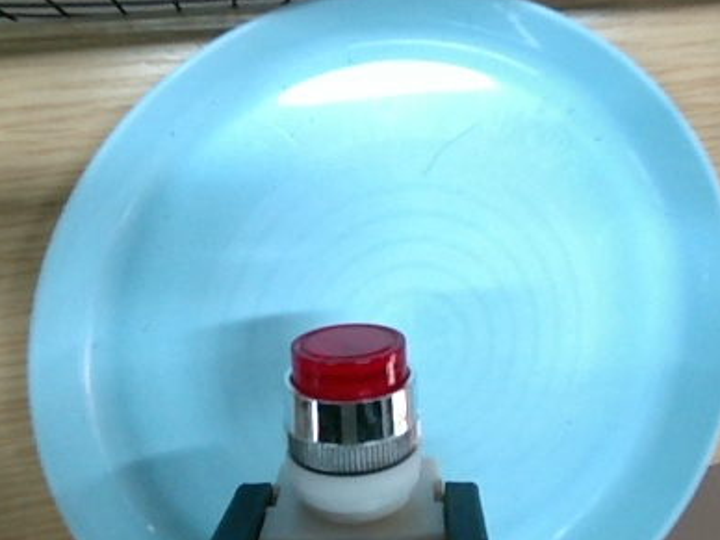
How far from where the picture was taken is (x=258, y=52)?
6.60 inches

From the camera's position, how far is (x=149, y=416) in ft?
0.617

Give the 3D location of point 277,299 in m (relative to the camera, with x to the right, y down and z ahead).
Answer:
(-0.022, 0.008, 0.193)

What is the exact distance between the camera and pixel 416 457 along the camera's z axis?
0.495ft

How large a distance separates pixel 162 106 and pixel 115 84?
0.015 metres

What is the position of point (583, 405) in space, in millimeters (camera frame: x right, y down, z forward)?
(69, 42, 220)

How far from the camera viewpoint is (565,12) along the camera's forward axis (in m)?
0.202

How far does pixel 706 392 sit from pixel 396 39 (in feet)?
0.464

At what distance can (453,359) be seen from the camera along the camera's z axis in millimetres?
208

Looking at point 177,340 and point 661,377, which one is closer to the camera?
point 177,340

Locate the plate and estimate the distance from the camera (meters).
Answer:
(526, 245), 0.206 meters

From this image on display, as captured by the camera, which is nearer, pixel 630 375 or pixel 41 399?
pixel 41 399

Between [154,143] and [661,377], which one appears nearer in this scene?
[154,143]

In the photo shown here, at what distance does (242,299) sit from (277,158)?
0.038 m

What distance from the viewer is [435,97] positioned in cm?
18.7

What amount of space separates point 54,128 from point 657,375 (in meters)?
0.185

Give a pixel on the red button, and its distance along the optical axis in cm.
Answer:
(351, 440), 14.2 cm

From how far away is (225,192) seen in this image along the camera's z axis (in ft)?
0.596

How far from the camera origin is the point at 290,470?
15.0 centimetres
